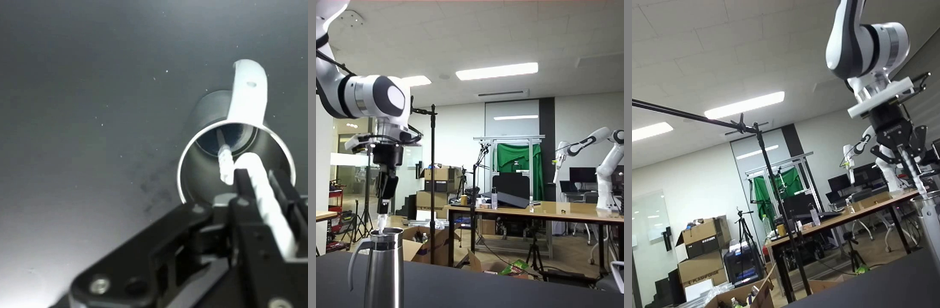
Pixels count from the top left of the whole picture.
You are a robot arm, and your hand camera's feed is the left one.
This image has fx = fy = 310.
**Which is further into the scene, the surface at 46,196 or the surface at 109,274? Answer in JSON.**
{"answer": "surface at 46,196"}

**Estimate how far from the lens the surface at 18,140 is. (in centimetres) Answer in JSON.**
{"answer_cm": 50.6}

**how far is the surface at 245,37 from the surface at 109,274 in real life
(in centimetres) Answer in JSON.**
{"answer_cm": 39.4}

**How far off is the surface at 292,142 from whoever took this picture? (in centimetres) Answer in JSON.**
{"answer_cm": 42.9}

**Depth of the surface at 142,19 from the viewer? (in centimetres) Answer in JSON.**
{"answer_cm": 42.8}

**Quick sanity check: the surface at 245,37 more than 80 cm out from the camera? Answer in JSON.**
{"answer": false}

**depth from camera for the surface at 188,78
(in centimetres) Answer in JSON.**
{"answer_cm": 43.5}

